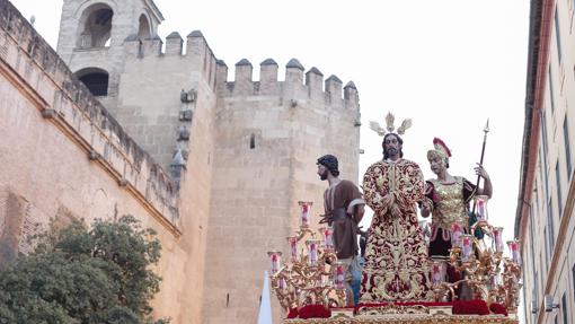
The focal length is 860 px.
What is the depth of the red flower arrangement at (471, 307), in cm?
746.5
